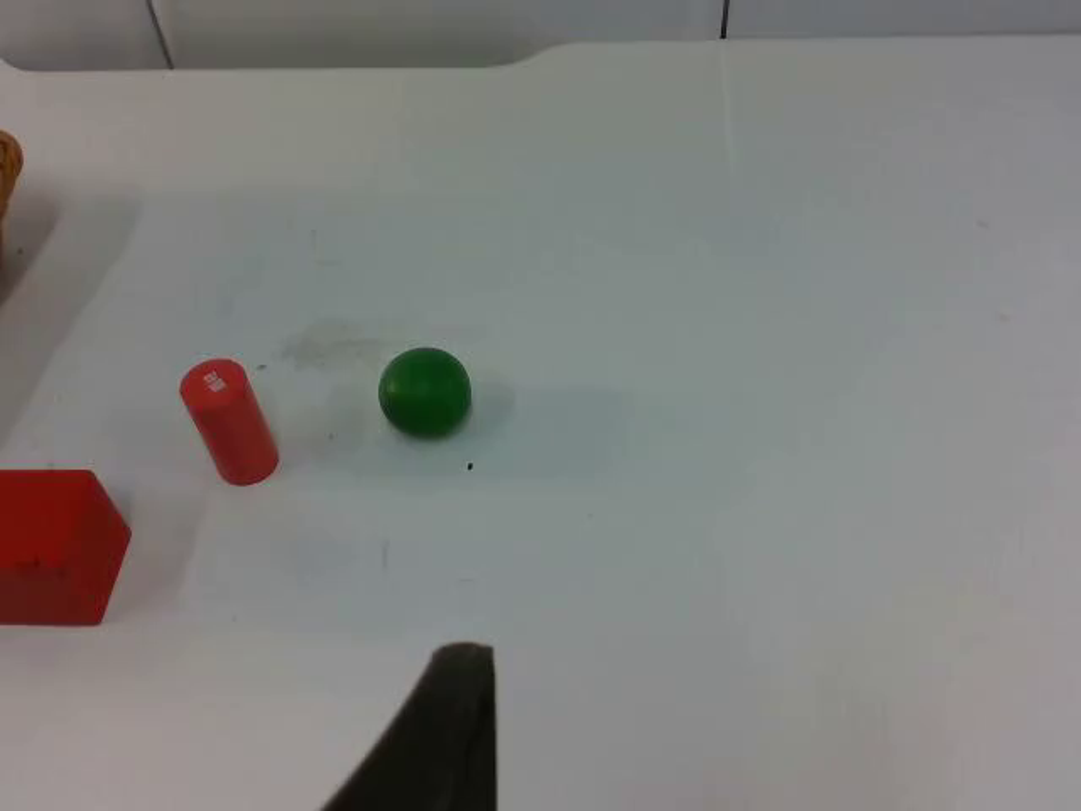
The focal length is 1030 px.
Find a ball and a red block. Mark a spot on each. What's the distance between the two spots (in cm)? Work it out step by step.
Ball: at (426, 396), depth ≈ 47.4 cm
Red block: at (65, 536), depth ≈ 41.2 cm
Difference across the image ≈ 14.8 cm
Depth difference = 47.4 - 41.2 = 6.2 cm
Distance = sqrt(difference across the image^2 + depth difference^2) = sqrt(14.8^2 + 6.2^2) = 16.0 cm
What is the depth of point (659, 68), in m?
0.700
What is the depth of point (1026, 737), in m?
0.394
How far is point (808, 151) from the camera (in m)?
0.635
